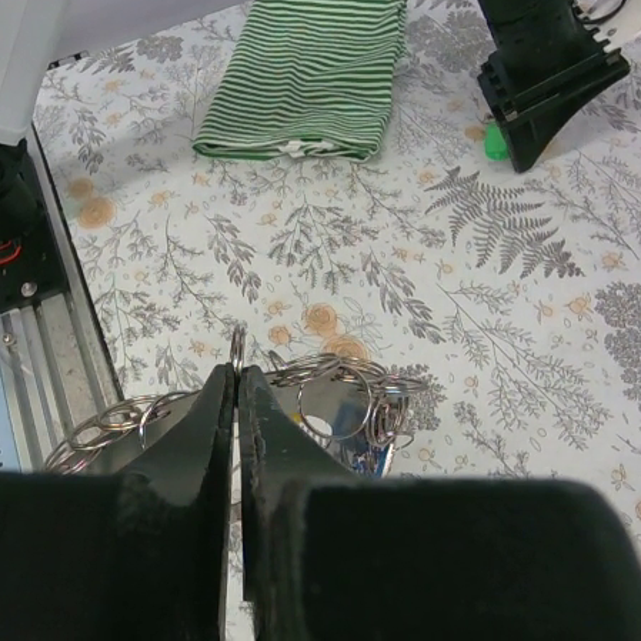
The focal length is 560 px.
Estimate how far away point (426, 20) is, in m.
0.667
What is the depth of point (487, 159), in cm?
55.3
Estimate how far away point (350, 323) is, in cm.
47.8
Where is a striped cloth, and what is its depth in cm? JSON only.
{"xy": [304, 90], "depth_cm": 61.0}
